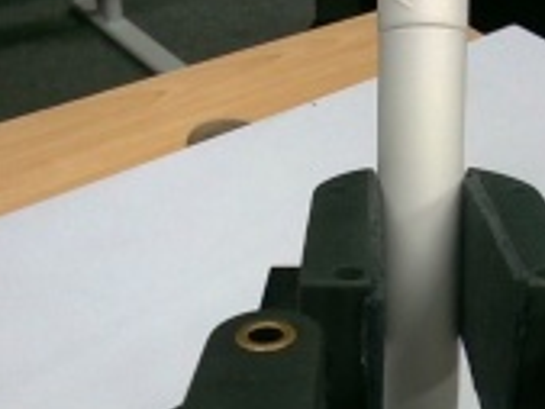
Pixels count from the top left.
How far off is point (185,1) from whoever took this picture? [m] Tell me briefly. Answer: From where the picture was taken, point (185,1) is about 2.03 meters away.
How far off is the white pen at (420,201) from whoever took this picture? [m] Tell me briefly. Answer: From where the picture was taken, the white pen at (420,201) is about 0.09 meters away.
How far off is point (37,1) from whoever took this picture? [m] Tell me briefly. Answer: From where the picture was taken, point (37,1) is about 2.04 meters away.
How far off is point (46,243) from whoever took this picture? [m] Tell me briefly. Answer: From where the picture was taken, point (46,243) is about 0.32 meters away.
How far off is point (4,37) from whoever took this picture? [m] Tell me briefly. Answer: From where the picture was taken, point (4,37) is about 1.88 meters away.
